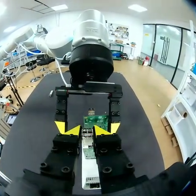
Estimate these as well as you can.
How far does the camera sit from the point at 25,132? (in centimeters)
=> 25.5
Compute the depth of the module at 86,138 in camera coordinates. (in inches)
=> 4.9
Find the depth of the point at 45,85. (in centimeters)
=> 52.3
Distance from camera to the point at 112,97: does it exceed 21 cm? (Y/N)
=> N.
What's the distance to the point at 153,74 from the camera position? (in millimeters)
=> 2746
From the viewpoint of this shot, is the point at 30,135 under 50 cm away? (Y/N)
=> Y.
